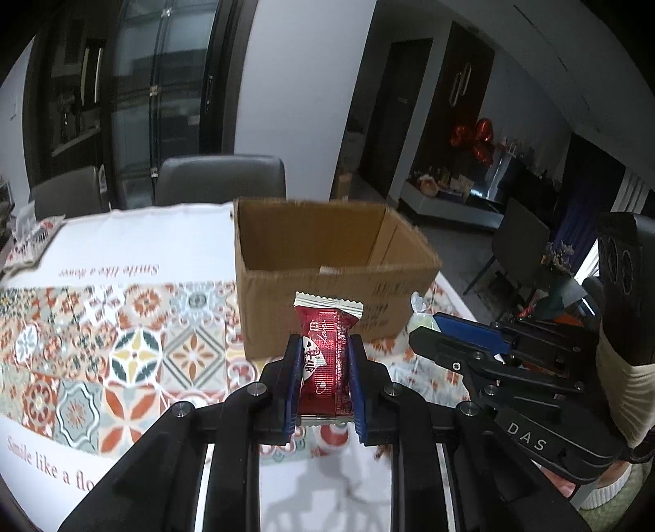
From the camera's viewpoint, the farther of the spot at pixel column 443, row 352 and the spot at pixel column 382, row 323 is the spot at pixel column 382, row 323.
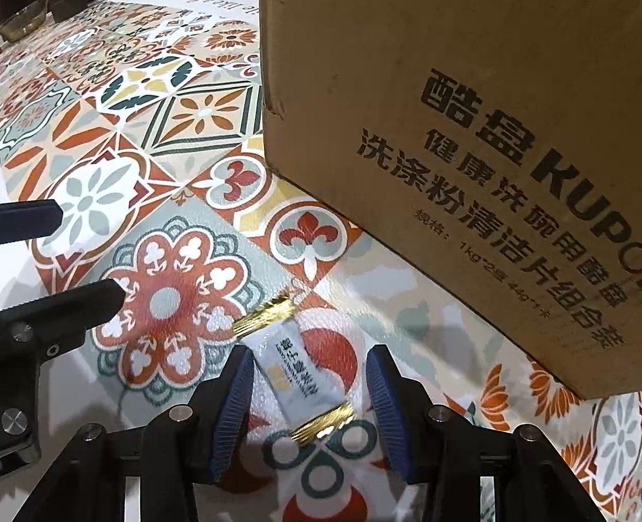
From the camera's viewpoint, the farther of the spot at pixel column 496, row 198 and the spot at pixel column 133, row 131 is the spot at pixel column 133, row 131.
